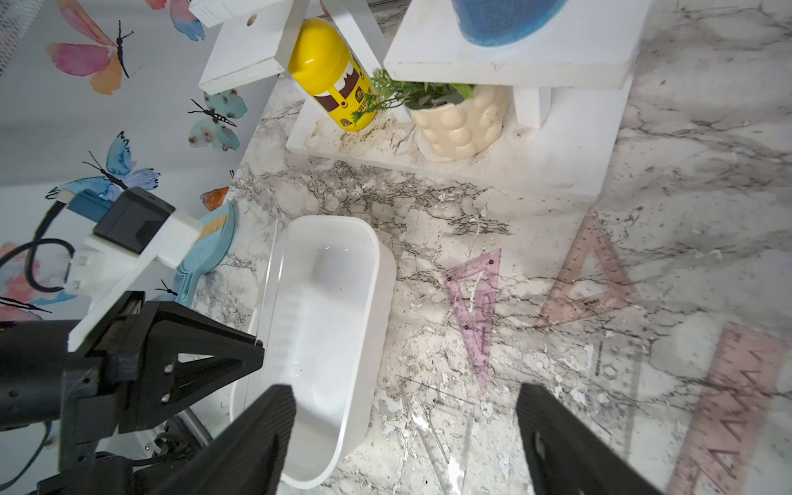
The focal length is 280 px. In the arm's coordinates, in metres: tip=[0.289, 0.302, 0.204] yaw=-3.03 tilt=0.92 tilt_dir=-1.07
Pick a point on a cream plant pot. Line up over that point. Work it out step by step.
Cream plant pot: pixel (460, 128)
Spot straight below the gripper: (492, 375)
Offset right in the image ≈ 0.003 m
Offset up in the image ≈ 0.210 m
Image right, in the arm's axes = (cos(yaw), sin(yaw)) = (cos(-3.03), sin(-3.03)) = (-0.994, -0.111)
Image up, in the arm's axes = (-sin(yaw), cos(yaw)) = (0.111, -0.994)
Move = offset right · image right + offset up · image up = 0.003 · (-0.994, -0.111) + 0.210 · (0.111, -0.994) = (0.020, -0.209) m
New position = tip + move = (0.289, 0.302) + (0.020, -0.209) = (0.309, 0.093) m
Length of the move = √(0.020² + (-0.209)²) = 0.210 m
Lined up before moving (within 0.02 m)? 0.210 ≥ 0.02, so no
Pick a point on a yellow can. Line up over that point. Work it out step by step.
Yellow can: pixel (323, 66)
Spot straight below the gripper: (492, 375)
Offset right in the image ≈ -0.134 m
Offset up in the image ≈ 0.303 m
Image right, in the arm's axes = (cos(yaw), sin(yaw)) = (cos(-3.03), sin(-3.03)) = (-0.994, -0.111)
Image up, in the arm's axes = (-sin(yaw), cos(yaw)) = (0.111, -0.994)
Move = offset right · image right + offset up · image up = -0.134 · (-0.994, -0.111) + 0.303 · (0.111, -0.994) = (0.167, -0.286) m
New position = tip + move = (0.289, 0.302) + (0.167, -0.286) = (0.456, 0.016) m
Length of the move = √(0.167² + (-0.286)²) = 0.331 m
Lined up before moving (within 0.02 m)? 0.331 ≥ 0.02, so no
